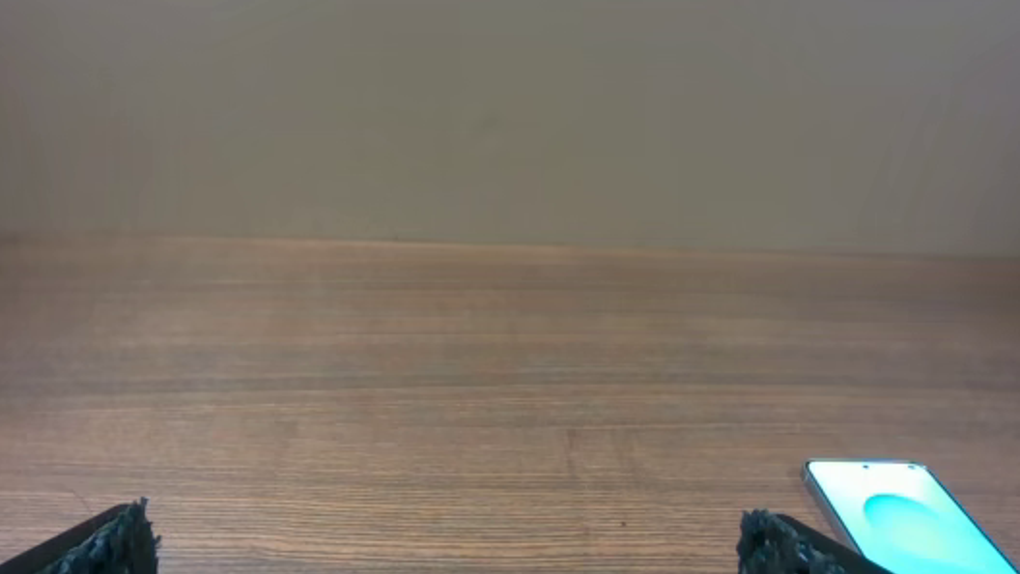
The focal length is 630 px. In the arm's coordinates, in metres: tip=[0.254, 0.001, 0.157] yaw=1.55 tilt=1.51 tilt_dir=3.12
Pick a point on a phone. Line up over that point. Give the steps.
Phone: pixel (905, 522)
Spot straight below the gripper: below the image
Gap right in the image ~ 0.234 m
Gap up in the image ~ 0.160 m
Image right, in the arm's axes = (cos(yaw), sin(yaw)) = (cos(1.55), sin(1.55)) = (0.021, 1.000)
Image up, in the arm's axes = (-sin(yaw), cos(yaw)) = (-1.000, 0.021)
Move = gap right * image right + gap up * image up = 0.234 * (0.021, 1.000) + 0.160 * (-1.000, 0.021) = (-0.155, 0.237) m
Goal = tip + move = (0.254, 0.001) + (-0.155, 0.237) = (0.099, 0.238) m
Distance to move = sqrt((-0.155)**2 + 0.237**2) = 0.283 m
Lined up before moving (within 0.02 m)? 0.283 >= 0.02, so no
